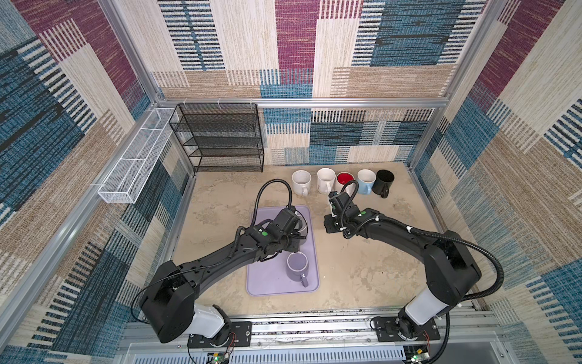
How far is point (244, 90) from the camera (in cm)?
93.7
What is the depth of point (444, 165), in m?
1.016
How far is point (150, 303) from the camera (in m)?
0.444
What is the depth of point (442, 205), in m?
1.037
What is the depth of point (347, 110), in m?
1.035
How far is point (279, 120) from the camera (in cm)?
107.0
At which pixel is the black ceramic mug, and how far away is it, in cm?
(384, 179), 104.3 cm
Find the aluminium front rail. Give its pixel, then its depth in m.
(480, 337), 0.746 m
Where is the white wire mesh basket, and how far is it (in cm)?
(126, 182), 72.0 cm
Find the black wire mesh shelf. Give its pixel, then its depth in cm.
(215, 137), 112.1 cm
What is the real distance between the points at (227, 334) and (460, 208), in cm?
96.5
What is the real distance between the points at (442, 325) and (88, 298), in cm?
107.7
